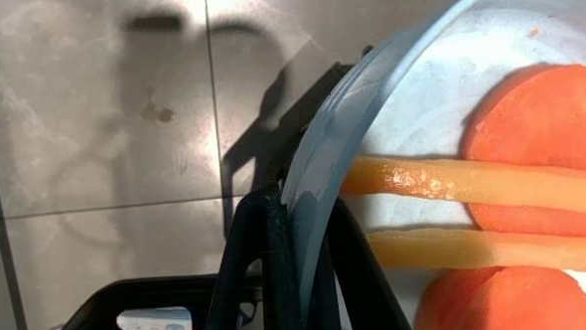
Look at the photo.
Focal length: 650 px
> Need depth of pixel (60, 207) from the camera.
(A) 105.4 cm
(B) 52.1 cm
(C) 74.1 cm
(A) 105.4 cm
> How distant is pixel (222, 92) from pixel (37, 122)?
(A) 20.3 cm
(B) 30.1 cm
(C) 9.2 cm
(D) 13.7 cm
(B) 30.1 cm
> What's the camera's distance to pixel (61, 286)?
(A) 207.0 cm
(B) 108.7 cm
(B) 108.7 cm
